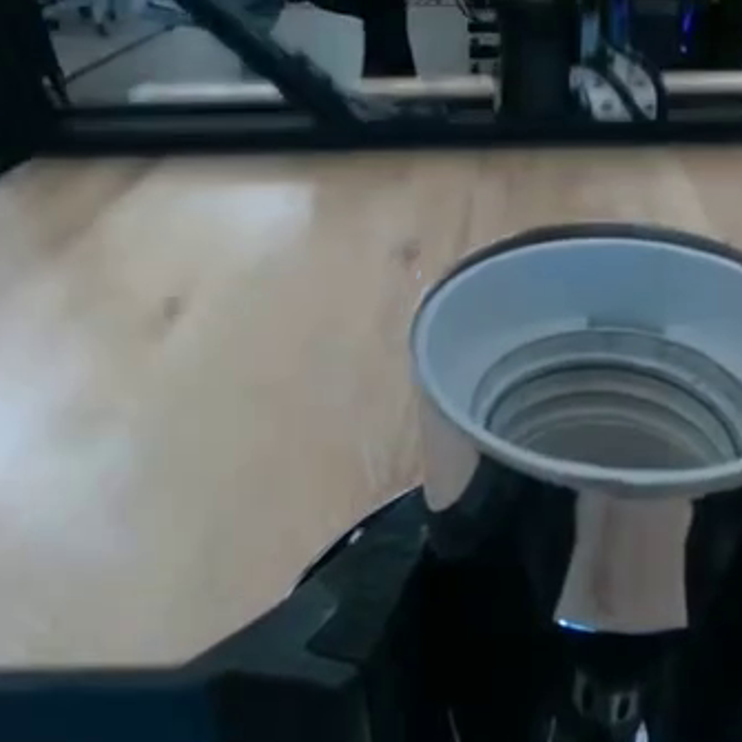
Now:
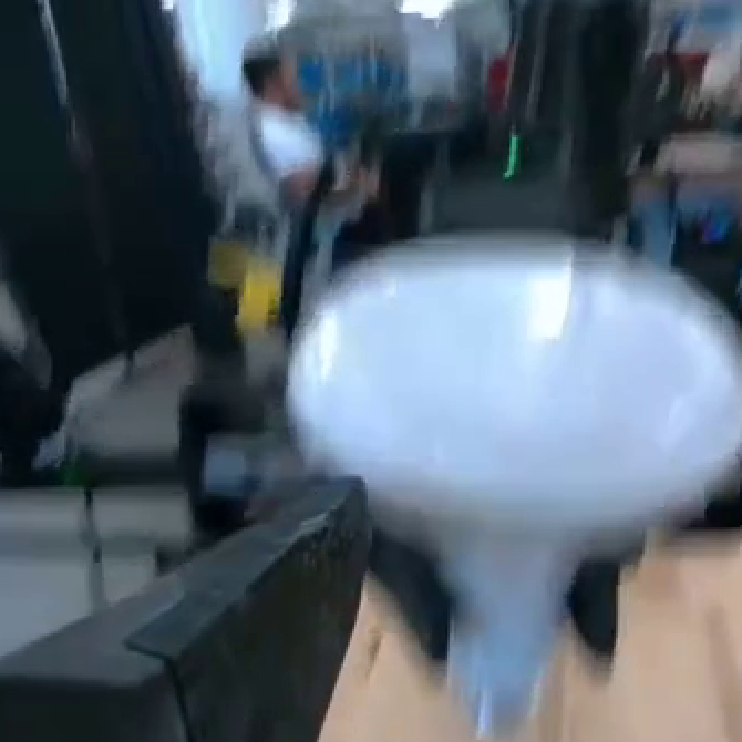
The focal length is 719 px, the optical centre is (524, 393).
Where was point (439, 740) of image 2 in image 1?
[262, 417]
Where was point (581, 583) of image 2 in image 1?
moved
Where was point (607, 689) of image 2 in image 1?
hidden
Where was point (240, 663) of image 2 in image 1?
on the gripper
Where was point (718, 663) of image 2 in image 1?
hidden
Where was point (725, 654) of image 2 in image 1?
hidden
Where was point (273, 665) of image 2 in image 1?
on the gripper
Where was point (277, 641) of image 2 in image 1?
on the gripper
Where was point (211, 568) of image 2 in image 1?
on the gripper
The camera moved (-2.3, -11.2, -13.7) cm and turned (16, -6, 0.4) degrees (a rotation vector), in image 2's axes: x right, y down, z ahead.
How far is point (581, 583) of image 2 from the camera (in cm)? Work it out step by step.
Same point in image 1: it moved, so can't triangulate
Estimated depth: about 17.5 cm
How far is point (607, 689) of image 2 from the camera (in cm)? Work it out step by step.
Same point in image 1: hidden, so can't triangulate
Estimated depth: about 43.3 cm
